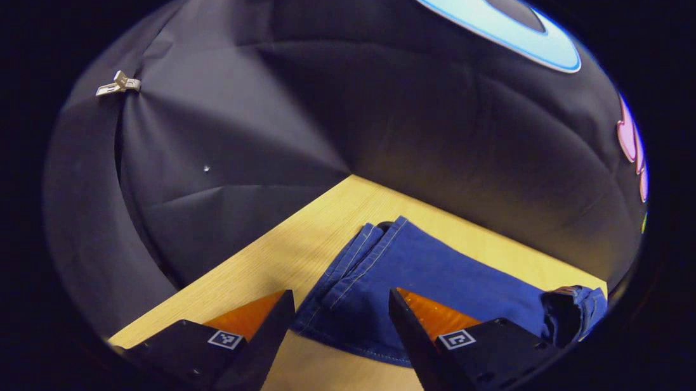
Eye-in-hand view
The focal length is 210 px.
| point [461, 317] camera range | 0.081 m |
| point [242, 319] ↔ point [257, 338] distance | 0.019 m |
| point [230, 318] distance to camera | 0.079 m |
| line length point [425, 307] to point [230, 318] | 0.117 m |
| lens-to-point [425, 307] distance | 0.104 m |
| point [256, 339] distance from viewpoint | 0.066 m |
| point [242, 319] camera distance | 0.080 m |
